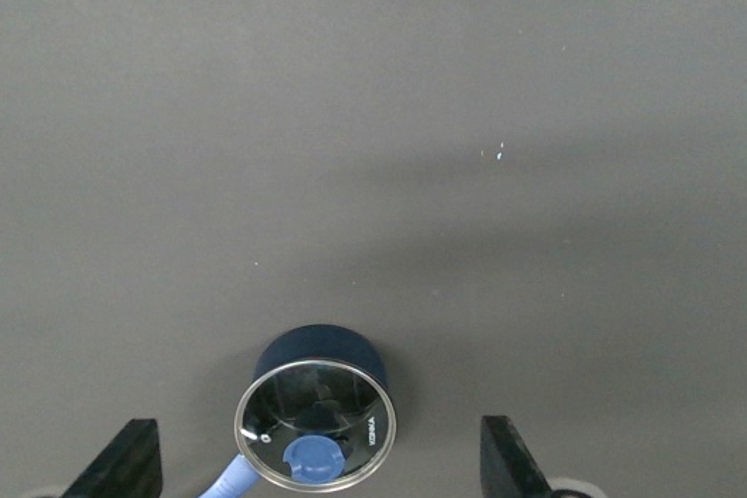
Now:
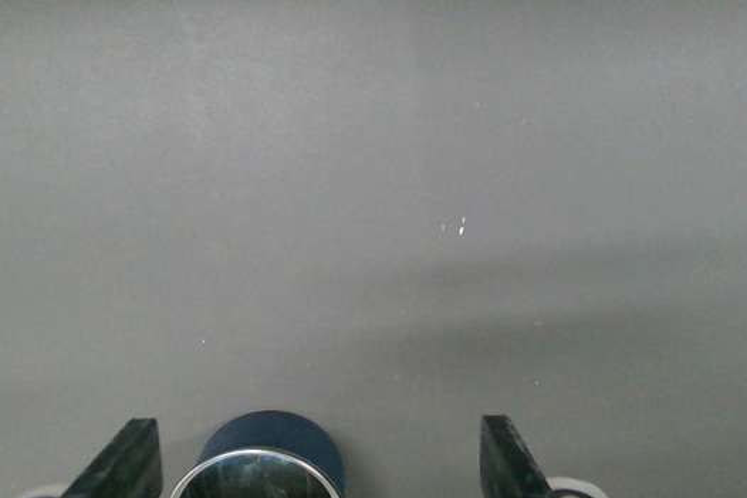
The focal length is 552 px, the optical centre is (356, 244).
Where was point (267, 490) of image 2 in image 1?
[324, 392]
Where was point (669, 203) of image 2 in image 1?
[699, 126]
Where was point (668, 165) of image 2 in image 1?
[701, 88]
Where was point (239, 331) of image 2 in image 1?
[289, 253]
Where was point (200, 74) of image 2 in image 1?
[246, 3]
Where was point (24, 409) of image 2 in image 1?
[93, 328]
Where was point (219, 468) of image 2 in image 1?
[281, 377]
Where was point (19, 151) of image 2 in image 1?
[68, 85]
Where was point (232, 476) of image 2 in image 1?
[292, 382]
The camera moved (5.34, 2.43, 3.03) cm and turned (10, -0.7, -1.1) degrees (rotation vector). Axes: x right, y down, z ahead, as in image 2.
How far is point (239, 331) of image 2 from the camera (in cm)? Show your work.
In image 1: (289, 253)
Lens distortion: small
Corrected for the turn = (289, 253) rotated by (-10, 0.7, 1.1) degrees = (294, 349)
Shift in x = 294 - 239 = 55 px
Pixels from centre = 294 - 356 = -62 px
Depth = (focal length * move right - pixels from centre * move ahead) / shift = (552 * 5.34 - (-62) * 3.03) / 55 = (2947.68 - (-187.86)) / 55 = 3135.54 / 55 = 57.0 cm
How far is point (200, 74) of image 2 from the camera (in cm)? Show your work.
In image 1: (246, 3)
Lens distortion: small
Corrected for the turn = (246, 3) rotated by (-10, 0.7, 1.1) degrees = (263, 109)
Shift in x = 263 - 200 = 63 px
Pixels from centre = 263 - 356 = -93 px
Depth = (focal length * move right - pixels from centre * move ahead) / shift = (552 * 5.34 - (-93) * 3.03) / 63 = (2947.68 - (-281.79)) / 63 = 3229.47 / 63 = 51.3 cm
